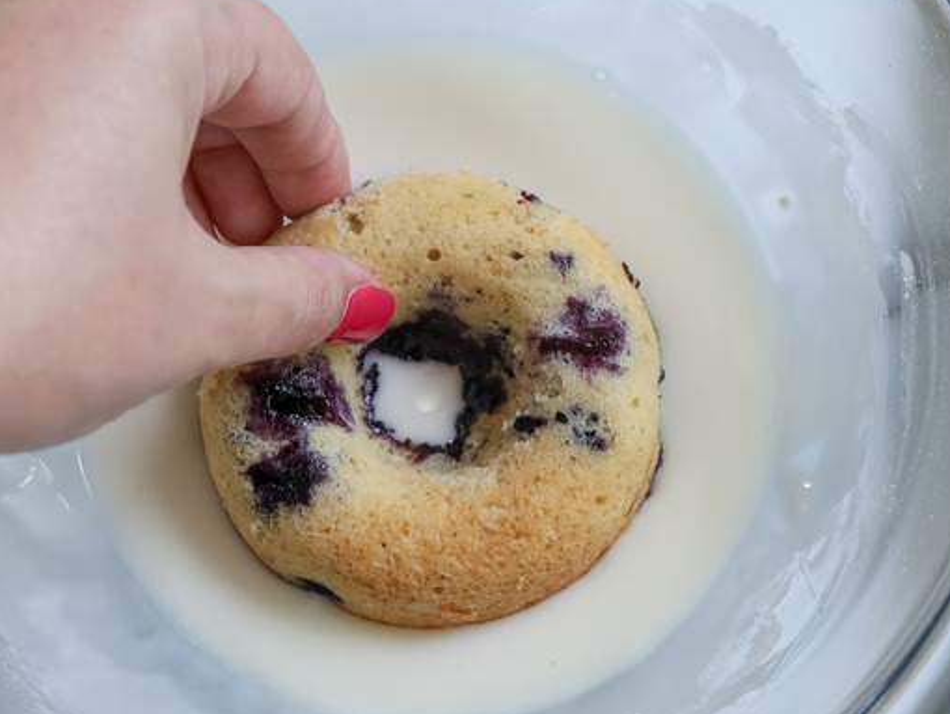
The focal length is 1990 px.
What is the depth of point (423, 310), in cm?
34.9
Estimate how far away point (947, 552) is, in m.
0.334
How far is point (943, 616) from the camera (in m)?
0.326
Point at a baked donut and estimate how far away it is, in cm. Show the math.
Location: (487, 388)
Endpoints: (297, 582), (598, 239)
Size in the image = √((598 − 297)² + (582 − 239)²) = 456 px
Physical size ≈ 7.8 cm
Depth = focal length × physical size / size in the image = 1990 × 7.8 / 456 = 34.0 cm
